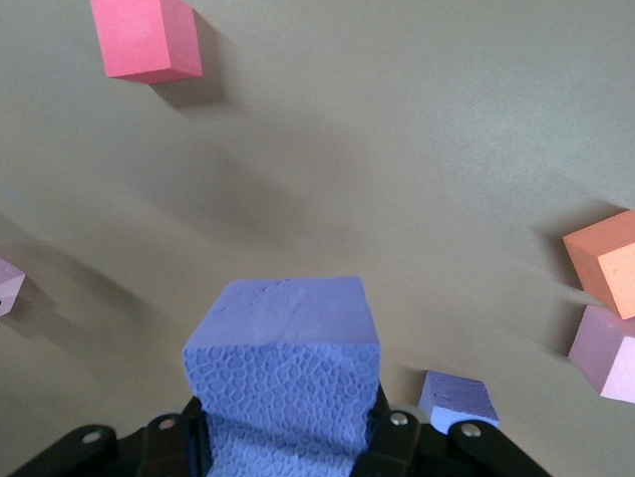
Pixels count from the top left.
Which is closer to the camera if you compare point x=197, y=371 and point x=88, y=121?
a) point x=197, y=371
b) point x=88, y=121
a
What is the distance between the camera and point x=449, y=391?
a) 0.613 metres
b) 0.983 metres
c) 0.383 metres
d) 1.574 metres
c
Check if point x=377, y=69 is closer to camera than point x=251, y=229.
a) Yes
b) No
a
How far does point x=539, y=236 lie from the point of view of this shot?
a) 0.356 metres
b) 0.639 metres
a
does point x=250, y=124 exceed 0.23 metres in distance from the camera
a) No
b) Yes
b
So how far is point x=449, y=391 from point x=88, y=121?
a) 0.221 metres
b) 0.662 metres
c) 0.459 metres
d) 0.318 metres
c
